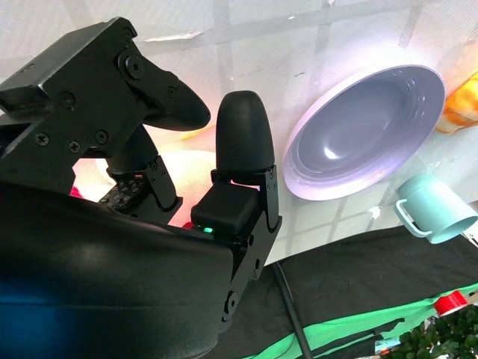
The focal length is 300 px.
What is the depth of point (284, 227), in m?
0.511
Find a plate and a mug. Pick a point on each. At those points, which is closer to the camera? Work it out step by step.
Plate: pixel (361, 131), depth ≈ 36.3 cm
Mug: pixel (441, 213), depth ≈ 42.8 cm
Depths: 36.3 < 42.8
Closer to the camera: plate
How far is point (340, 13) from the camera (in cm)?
24.7
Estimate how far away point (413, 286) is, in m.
0.855
